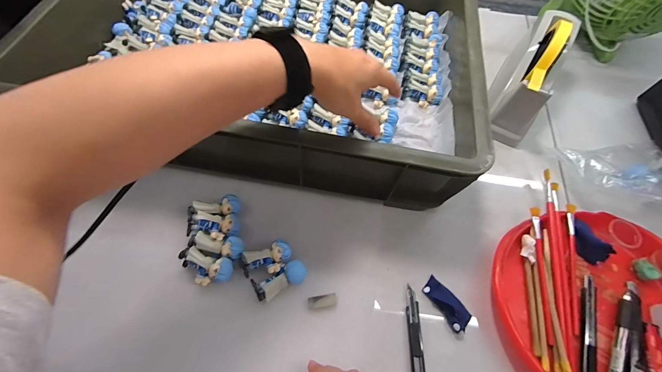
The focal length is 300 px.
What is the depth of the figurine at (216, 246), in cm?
36.6
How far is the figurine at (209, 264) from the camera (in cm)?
35.7
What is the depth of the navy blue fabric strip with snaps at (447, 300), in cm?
36.4
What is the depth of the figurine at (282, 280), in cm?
35.5
